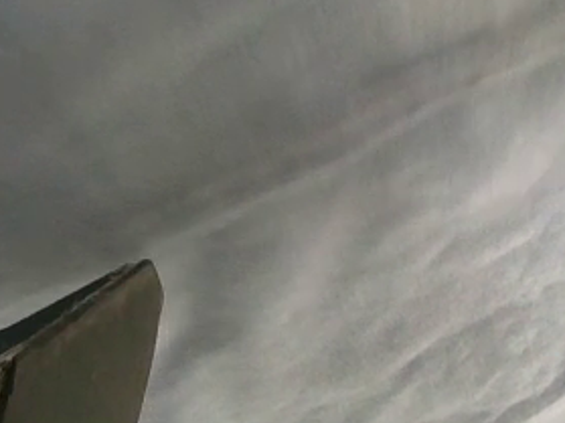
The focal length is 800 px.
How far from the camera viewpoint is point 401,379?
0.689 ft

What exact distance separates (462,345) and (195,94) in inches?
4.11

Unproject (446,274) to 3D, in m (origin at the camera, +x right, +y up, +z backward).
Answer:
(0.040, -0.015, -0.191)

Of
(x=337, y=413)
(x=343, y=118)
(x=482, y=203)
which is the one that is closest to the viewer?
(x=343, y=118)

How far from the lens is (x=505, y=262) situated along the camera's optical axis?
0.194 meters

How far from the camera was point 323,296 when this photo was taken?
0.610 feet

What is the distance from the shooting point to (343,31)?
5.81 inches

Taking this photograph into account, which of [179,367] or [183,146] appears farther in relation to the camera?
[179,367]

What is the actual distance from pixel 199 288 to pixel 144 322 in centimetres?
3.1

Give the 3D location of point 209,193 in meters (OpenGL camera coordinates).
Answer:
(-0.014, 0.004, -0.162)

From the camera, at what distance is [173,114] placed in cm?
15.0

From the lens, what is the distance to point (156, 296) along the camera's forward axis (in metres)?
0.153

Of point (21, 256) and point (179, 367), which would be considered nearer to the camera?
point (21, 256)

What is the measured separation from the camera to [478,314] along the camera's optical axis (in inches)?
7.99

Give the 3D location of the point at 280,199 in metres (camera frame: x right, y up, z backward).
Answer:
(0.000, 0.003, -0.167)

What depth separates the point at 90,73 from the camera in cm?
14.2

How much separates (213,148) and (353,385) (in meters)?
0.083

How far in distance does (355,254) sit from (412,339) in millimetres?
36

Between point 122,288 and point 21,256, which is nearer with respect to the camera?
point 122,288

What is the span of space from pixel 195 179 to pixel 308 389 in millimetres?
72

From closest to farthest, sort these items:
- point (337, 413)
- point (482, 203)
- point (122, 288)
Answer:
1. point (122, 288)
2. point (482, 203)
3. point (337, 413)

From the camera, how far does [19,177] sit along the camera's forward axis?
0.151 meters

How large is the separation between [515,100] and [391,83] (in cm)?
3.0
